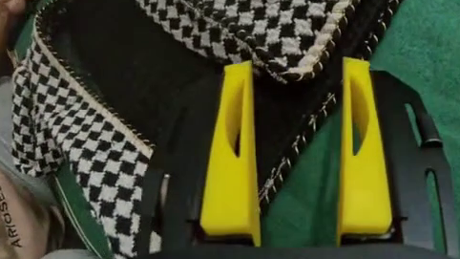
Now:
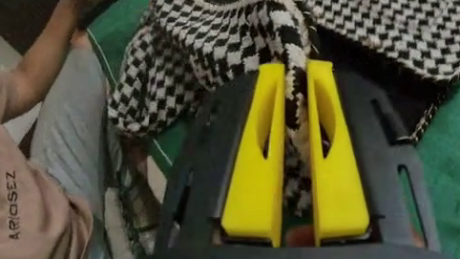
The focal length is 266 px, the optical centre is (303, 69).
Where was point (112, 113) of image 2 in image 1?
[15, 162]
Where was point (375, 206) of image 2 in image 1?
on the gripper
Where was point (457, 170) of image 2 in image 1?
hidden
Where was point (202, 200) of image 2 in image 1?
on the gripper
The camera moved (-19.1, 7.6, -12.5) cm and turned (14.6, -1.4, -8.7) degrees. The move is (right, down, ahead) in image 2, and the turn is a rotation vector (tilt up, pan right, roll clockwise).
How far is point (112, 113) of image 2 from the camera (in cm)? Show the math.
Match in image 1: (15, 162)
Lens distortion: too large to triangulate
Depth ≈ 37.1 cm
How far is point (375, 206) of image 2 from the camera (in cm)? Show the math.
Match in image 1: it moves with the camera, so can't triangulate
Depth ≈ 6.3 cm
